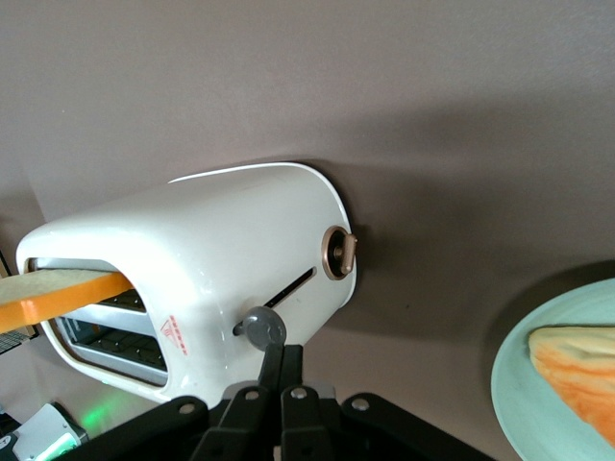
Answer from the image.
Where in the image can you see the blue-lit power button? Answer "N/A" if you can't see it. N/A
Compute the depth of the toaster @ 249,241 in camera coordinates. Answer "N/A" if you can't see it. 210 mm
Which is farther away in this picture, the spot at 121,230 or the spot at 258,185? The spot at 258,185
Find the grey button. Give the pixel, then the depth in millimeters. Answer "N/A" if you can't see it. 260,327, 181 mm
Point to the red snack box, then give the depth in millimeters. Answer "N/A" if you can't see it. N/A
